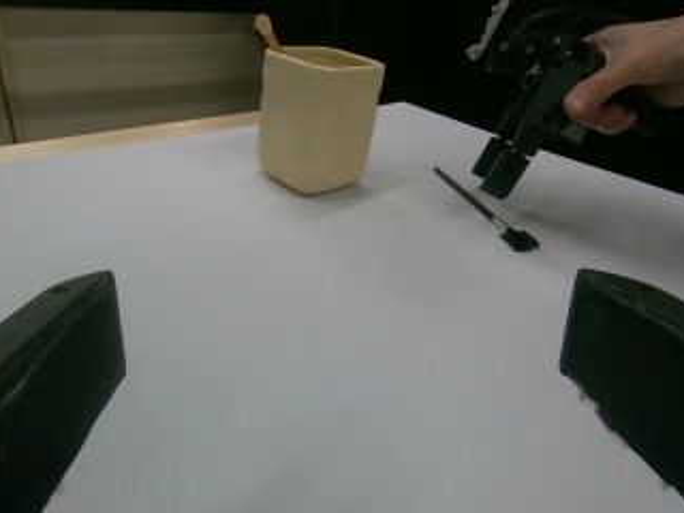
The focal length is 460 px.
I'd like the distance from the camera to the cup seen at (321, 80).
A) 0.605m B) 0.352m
B)
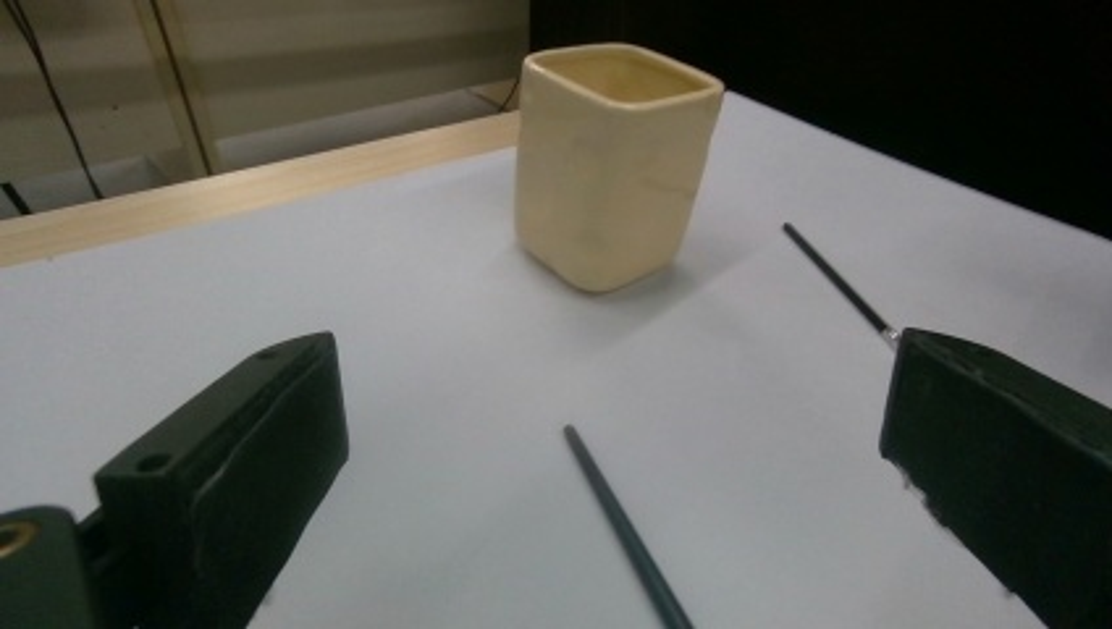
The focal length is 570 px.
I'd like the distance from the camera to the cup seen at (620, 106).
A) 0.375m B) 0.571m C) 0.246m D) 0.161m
C)
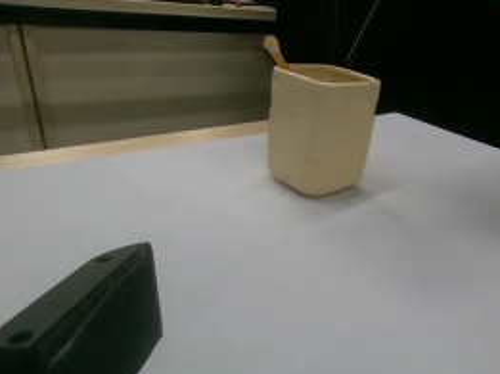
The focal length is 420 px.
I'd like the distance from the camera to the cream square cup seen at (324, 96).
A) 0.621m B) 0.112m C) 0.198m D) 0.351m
D)
